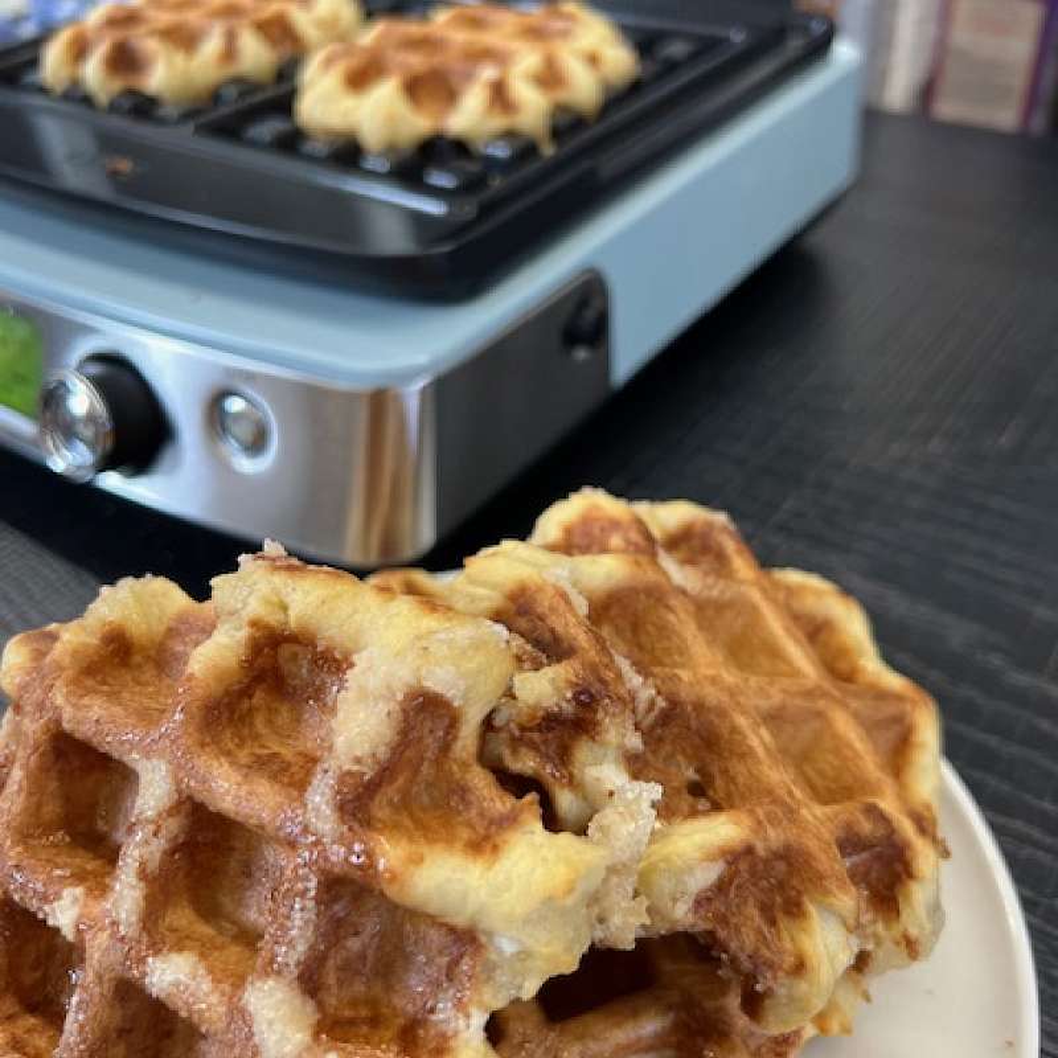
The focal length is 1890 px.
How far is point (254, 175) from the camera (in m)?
0.501
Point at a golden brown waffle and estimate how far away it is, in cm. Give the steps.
Location: (746, 750)
Edge pixels: (575, 496), (885, 964)
Apparent size = √((885 − 575)² + (964 − 496)²) = 561 px
True size ≈ 11.3 cm
Distance from the camera = focal length × true size / apparent size = 1890 × 11.3 / 561 = 38.1 cm
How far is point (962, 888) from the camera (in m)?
0.398
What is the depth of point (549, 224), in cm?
50.3
